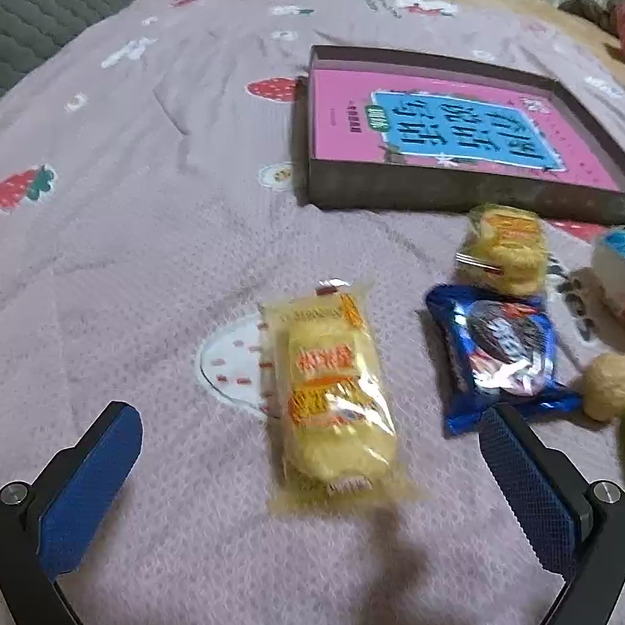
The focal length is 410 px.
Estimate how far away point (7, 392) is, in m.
0.154
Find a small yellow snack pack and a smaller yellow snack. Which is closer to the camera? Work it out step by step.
Small yellow snack pack: pixel (337, 426), depth ≈ 14.1 cm
Smaller yellow snack: pixel (504, 255), depth ≈ 18.6 cm
Depths: 14.1 < 18.6
Closer: small yellow snack pack
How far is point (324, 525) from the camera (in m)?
0.135
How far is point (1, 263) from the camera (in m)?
0.203
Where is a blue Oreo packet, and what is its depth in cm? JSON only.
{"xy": [500, 340], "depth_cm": 17.2}
